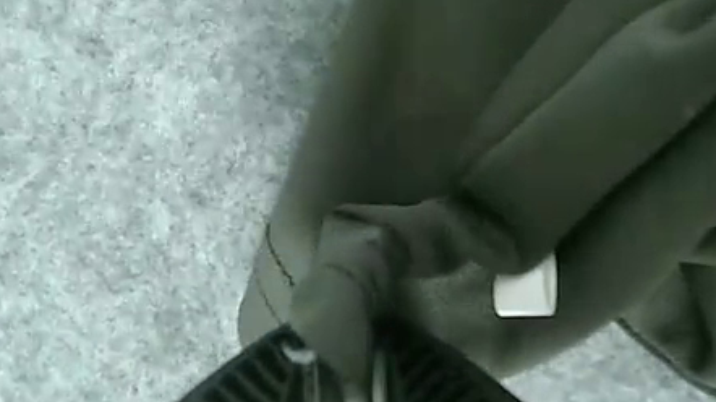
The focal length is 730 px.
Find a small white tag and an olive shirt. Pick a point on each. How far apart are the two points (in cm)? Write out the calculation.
Small white tag: at (527, 290), depth ≈ 13.6 cm
Olive shirt: at (590, 104), depth ≈ 12.8 cm
Difference in the image plane ≈ 3.5 cm
Depth difference = 13.6 − 12.8 = 0.8 cm
Total distance = √(difference in the image plane² + depth difference²) = √(3.5² + 0.8²) = 3.6 cm
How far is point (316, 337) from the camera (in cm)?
11.5
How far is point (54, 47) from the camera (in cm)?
15.7
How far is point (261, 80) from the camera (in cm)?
15.3
